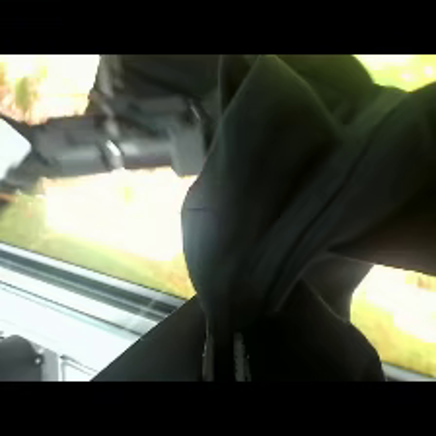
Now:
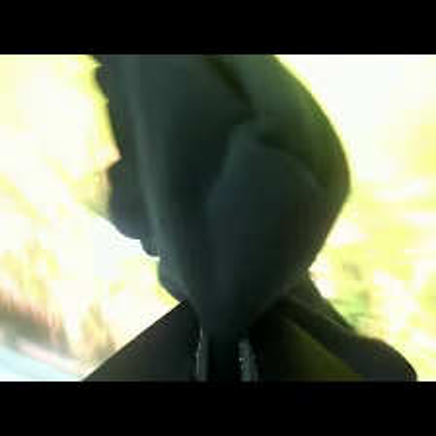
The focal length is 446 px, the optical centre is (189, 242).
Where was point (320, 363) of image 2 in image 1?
on the gripper
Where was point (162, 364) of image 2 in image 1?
on the gripper
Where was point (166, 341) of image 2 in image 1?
on the gripper
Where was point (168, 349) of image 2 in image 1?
on the gripper
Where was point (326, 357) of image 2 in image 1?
on the gripper
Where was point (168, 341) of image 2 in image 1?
on the gripper
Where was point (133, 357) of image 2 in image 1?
on the gripper
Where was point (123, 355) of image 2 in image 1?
on the gripper
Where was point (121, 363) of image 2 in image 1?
on the gripper
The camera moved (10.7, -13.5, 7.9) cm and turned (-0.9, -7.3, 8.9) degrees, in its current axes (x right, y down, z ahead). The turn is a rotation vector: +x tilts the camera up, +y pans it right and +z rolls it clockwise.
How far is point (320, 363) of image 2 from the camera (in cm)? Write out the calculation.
Same point in image 1: it moves with the camera, so can't triangulate
Estimated depth ≈ 11.0 cm
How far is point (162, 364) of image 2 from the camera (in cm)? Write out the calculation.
Same point in image 1: it moves with the camera, so can't triangulate
Estimated depth ≈ 11.0 cm
